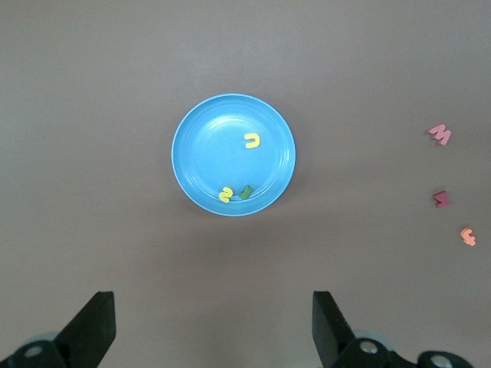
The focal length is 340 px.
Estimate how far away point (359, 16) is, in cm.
52.5
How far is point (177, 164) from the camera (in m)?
0.54
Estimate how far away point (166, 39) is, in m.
0.53
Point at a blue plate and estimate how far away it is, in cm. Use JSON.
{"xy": [214, 159], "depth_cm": 55.7}
